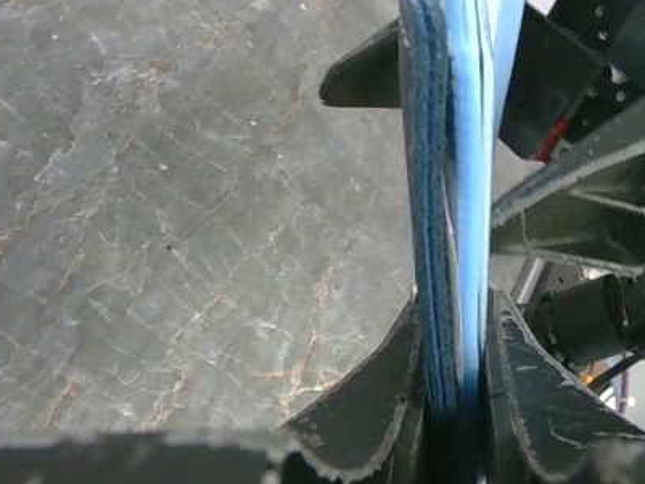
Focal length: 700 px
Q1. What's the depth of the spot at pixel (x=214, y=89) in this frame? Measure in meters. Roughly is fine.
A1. 0.41 m.

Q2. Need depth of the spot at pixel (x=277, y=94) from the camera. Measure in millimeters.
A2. 440 mm.

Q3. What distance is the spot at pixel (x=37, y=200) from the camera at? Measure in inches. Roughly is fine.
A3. 13 in.

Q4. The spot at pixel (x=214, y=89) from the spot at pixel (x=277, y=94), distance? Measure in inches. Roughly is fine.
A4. 2 in.

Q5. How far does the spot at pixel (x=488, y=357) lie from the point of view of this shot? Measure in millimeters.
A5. 102 mm.

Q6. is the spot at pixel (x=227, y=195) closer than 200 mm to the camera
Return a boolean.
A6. False

